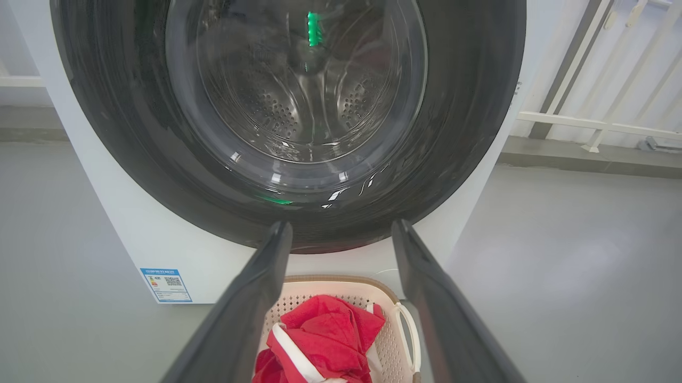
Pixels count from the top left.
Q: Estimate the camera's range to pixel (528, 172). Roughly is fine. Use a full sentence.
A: Measured from the camera, pixel (528, 172) is 1.42 m away.
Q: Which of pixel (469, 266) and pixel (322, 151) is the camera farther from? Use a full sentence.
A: Of pixel (469, 266) and pixel (322, 151), the one sitting further away is pixel (469, 266).
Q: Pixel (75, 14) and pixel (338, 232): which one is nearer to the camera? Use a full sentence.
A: Of the two, pixel (75, 14) and pixel (338, 232), the one nearest the camera is pixel (75, 14).
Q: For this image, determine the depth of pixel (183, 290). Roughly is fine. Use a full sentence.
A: The range from the camera to pixel (183, 290) is 0.50 m.
